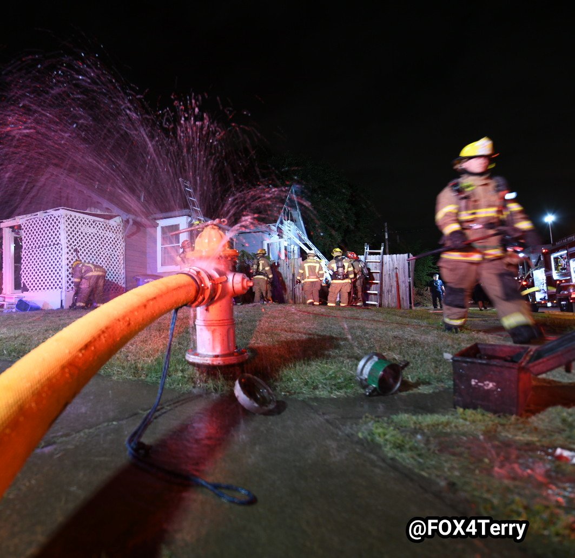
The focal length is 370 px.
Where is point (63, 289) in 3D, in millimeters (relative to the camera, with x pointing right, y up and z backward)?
(-8479, -409, -13898)

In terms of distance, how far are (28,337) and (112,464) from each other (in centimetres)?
472

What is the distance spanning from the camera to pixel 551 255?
45.6 feet

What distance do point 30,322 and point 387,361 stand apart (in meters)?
7.74

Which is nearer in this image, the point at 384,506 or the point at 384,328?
the point at 384,506

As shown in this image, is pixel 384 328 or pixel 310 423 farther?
pixel 384 328

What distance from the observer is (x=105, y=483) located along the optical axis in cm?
170

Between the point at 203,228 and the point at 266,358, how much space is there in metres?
1.57

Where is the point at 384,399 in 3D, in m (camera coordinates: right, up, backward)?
(0.79, -0.97, -2.97)

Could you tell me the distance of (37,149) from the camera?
44.7 feet

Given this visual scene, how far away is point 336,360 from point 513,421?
73.3 inches

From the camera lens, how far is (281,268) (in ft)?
55.7

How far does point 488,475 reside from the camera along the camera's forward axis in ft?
5.67

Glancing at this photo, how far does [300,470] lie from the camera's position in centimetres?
183

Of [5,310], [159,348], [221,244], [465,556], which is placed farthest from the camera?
[5,310]

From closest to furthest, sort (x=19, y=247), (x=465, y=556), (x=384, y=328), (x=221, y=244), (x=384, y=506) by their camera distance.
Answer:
(x=465, y=556), (x=384, y=506), (x=221, y=244), (x=384, y=328), (x=19, y=247)

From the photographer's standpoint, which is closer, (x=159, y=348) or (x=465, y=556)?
(x=465, y=556)

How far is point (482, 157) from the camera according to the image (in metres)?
3.99

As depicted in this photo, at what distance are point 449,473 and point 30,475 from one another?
2.01 metres

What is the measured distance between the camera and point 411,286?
15.9m

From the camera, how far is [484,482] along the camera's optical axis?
1.66m

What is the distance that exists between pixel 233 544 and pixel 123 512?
0.51 metres

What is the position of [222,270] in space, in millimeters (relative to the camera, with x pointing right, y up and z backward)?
(-565, 70, -3176)
